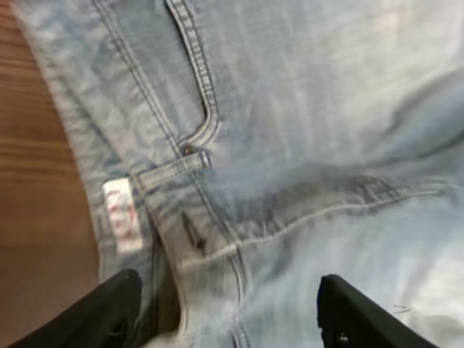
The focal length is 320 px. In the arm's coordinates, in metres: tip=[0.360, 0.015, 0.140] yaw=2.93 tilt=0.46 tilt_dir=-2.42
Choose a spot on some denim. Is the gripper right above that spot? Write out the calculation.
Denim: at (294, 120)
Going straight down, the gripper lands at: (175, 201)
Error right in the image ≈ 0.098 m
Error up in the image ≈ 0.064 m
Image right, in the arm's axes = (cos(yaw), sin(yaw)) = (cos(2.93), sin(2.93)) = (-0.978, 0.210)
Image up, in the arm's axes = (-sin(yaw), cos(yaw)) = (-0.210, -0.978)
Move = error right × image right + error up × image up = 0.098 × (-0.978, 0.210) + 0.064 × (-0.210, -0.978) = (-0.109, -0.042) m
Goal = tip + move = (0.360, 0.015) + (-0.109, -0.042) = (0.251, -0.027) m
Distance to move = √((-0.109)² + (-0.042)²) = 0.117 m
Lined up (within 0.02 m)? 0.117 ≥ 0.02, so no
